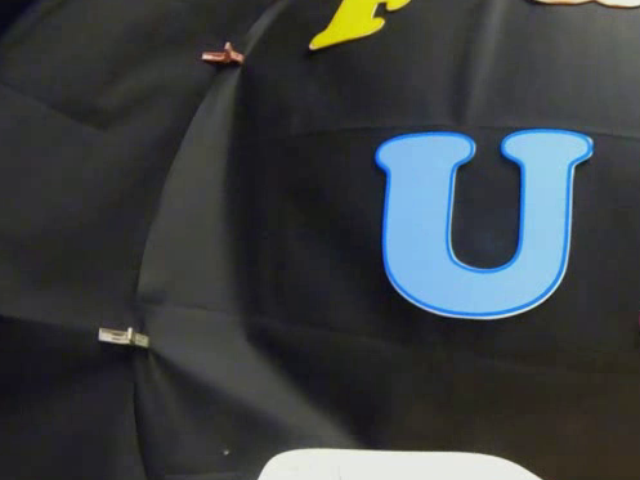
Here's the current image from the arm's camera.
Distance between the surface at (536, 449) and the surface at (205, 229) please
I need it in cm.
about 75.6 cm
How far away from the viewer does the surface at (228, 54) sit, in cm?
about 92.0 cm
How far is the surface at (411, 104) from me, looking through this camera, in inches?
about 24.7 in
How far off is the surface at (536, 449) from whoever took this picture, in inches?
about 19.0 in
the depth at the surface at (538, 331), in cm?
about 48.1 cm
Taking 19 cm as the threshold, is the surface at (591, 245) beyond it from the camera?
yes
